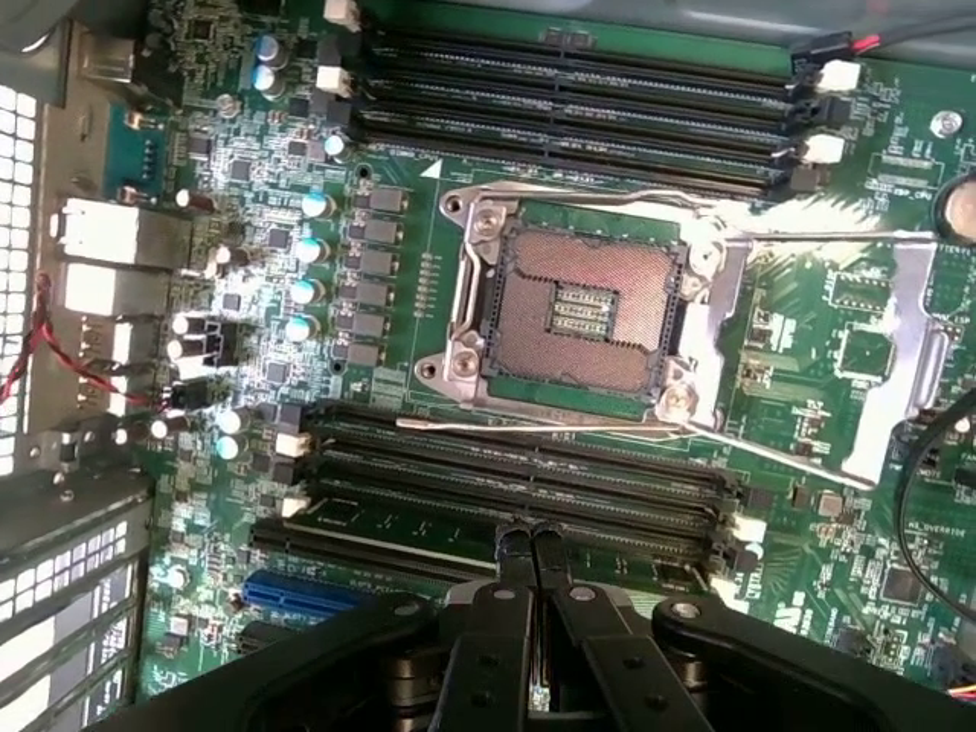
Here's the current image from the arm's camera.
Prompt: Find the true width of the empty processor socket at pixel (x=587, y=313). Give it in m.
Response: 0.058 m

